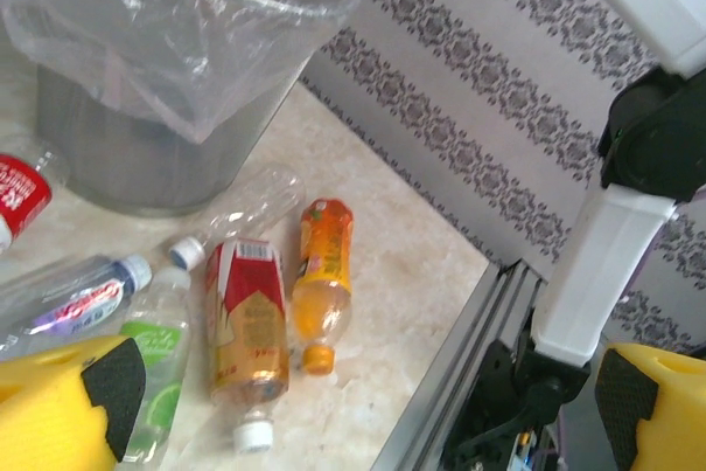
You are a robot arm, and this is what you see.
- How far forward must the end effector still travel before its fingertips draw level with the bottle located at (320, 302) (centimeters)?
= 29
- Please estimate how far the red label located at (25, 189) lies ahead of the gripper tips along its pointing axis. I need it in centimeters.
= 26
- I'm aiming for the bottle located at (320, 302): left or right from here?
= left
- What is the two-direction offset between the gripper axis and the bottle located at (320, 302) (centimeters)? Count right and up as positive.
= -5, -23
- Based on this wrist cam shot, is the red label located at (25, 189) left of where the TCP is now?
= yes
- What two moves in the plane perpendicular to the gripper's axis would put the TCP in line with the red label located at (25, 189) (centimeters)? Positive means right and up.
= -28, -9
